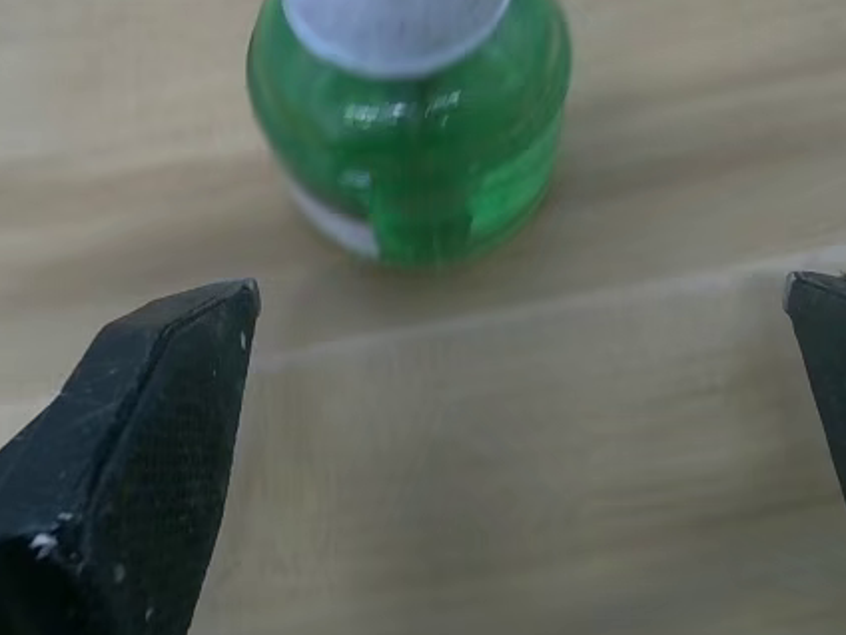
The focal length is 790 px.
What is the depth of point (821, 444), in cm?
10.5
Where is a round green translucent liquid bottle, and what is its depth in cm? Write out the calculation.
Pixel: (422, 170)
Endpoints: (268, 136), (563, 102)
Apparent span = √((563 − 268)² + (136 − 102)²) = 297 px
Real span ≈ 3.6 cm
Distance from the camera = focal length × real span ÷ apparent span = 790 × 3.6 ÷ 297 = 9.6 cm
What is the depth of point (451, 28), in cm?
7.7
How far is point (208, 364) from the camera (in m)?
0.083
